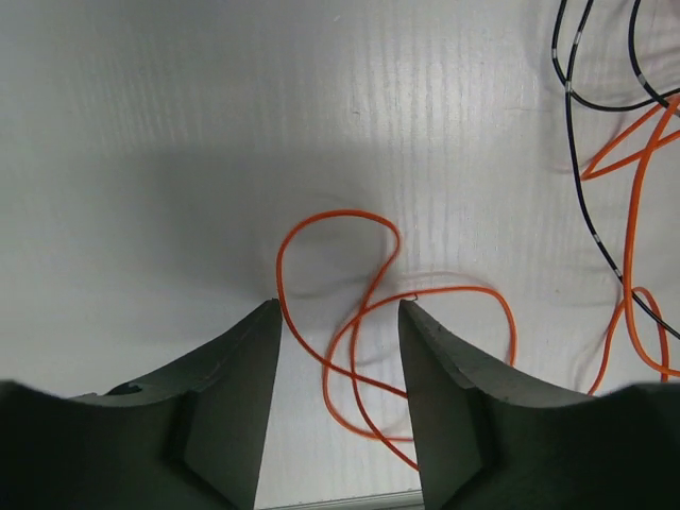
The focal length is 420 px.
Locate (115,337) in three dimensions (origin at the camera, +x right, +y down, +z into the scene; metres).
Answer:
(-0.083, 0.028, 0.152)

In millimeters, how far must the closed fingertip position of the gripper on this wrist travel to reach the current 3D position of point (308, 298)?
12

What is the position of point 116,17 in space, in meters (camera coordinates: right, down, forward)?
(-0.062, -0.067, 0.113)

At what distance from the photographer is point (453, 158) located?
138 millimetres

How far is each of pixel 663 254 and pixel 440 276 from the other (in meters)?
0.089

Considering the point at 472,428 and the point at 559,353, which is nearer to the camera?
the point at 472,428

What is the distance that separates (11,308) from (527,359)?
0.647ft

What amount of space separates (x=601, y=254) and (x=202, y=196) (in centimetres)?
14.7

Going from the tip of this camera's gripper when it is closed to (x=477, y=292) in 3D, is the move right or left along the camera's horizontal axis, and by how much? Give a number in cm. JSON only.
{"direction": "right", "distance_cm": 5.3}

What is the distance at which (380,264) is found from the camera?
0.492 ft

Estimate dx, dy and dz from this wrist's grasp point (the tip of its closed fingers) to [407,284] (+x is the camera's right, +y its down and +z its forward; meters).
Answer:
(0.026, -0.009, 0.005)

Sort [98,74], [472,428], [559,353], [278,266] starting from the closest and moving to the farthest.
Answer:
[472,428] → [98,74] → [278,266] → [559,353]

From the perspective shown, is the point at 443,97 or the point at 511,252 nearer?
the point at 443,97

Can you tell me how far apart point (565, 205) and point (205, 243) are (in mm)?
127

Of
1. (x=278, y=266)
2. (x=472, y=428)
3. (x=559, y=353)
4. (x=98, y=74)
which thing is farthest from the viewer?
(x=559, y=353)

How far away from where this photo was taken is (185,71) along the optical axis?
120mm

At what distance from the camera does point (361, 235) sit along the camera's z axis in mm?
145

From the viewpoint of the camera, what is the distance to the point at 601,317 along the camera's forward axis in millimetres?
169

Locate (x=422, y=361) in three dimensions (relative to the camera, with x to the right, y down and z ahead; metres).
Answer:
(0.020, 0.025, 0.105)

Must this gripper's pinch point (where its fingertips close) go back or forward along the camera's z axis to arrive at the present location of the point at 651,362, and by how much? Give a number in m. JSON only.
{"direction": "forward", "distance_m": 0.027}

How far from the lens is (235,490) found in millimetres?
89

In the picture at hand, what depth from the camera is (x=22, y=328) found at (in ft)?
0.482

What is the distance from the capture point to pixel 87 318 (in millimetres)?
148

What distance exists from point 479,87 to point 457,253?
5.6 centimetres

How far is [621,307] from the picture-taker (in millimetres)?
167

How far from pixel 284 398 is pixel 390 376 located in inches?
1.75

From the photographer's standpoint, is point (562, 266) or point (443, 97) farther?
point (562, 266)
